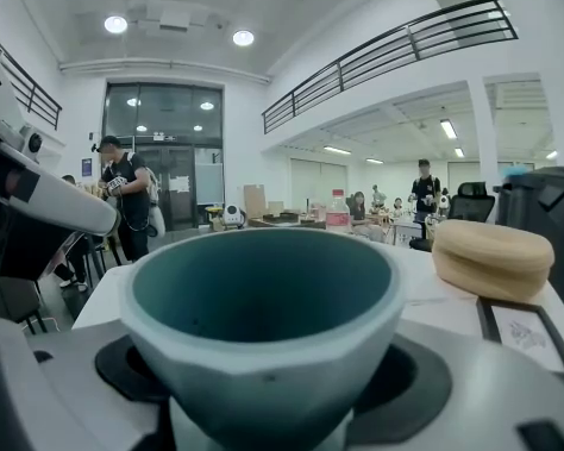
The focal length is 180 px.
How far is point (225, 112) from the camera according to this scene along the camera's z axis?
4.869 m

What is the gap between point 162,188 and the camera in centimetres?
451.4

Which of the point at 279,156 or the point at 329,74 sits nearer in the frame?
the point at 329,74

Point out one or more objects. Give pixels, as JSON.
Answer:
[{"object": "cup", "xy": [263, 306]}]

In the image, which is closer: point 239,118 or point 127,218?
point 127,218

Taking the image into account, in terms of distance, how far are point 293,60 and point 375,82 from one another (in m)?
3.119

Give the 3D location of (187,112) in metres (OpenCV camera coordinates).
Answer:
(-2.808, -3.484, 4.503)

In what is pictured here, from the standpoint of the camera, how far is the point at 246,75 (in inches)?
187.54

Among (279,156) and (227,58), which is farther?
(279,156)

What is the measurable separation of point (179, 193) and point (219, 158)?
167.7 cm

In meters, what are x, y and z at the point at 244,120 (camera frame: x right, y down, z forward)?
(-1.151, -3.394, 5.248)

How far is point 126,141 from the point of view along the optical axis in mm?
3685

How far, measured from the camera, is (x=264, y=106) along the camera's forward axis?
5.512 metres

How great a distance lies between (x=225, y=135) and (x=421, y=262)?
19.126 ft

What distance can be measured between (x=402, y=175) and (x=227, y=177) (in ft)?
19.314

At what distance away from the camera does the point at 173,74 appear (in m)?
3.779

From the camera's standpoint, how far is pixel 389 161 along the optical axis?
5979mm

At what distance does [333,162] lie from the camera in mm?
6801
